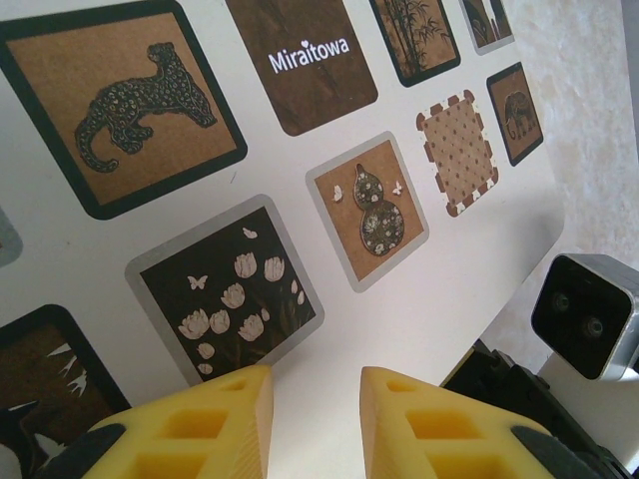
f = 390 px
Roughly how far is point (230, 105) from point (232, 181) in the actual scene? Give it in cm.
1.8 centimeters

How far into the scene is point (198, 17), counting from the camera? Give it in cm.
9.1 centimeters

how far away is point (635, 153) from the camera in this shot
Give it in cm.
53.2 centimeters

Work out how far point (230, 105) is from the camera's viewpoint. Give it in cm.
9.5 centimeters

Judging by depth only, is point (577, 445) nearer to the viewer than point (330, 324)? Reply YES or NO.
NO

